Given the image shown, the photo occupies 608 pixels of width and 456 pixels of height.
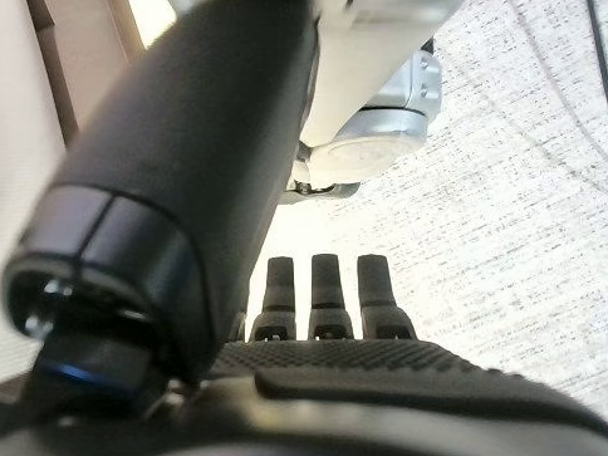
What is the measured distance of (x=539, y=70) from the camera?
2.046 ft

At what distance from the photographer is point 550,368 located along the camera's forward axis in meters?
0.629

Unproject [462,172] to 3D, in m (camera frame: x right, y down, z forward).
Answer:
(0.248, -0.086, 0.634)

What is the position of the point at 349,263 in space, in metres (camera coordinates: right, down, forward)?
(0.076, 0.060, 0.647)

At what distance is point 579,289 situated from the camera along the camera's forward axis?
62.4 centimetres

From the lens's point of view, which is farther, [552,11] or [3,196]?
[552,11]

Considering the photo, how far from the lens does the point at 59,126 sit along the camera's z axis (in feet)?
1.264

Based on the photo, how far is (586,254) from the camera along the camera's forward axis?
0.623m

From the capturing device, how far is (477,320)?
63.6 centimetres

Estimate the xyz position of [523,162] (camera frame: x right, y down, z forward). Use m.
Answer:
(0.334, -0.099, 0.628)

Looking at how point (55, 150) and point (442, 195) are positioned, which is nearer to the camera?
point (55, 150)

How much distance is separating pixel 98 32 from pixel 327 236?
17.14 inches

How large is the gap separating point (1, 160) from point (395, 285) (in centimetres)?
55.2

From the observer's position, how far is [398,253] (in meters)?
0.642

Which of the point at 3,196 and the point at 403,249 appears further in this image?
the point at 403,249

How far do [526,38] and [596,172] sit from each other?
228mm

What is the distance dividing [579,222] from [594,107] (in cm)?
17.4

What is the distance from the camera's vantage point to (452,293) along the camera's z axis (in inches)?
25.11

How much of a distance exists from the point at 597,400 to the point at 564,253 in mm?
238

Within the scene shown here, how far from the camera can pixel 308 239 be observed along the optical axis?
2.132 feet

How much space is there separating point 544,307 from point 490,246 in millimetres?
124
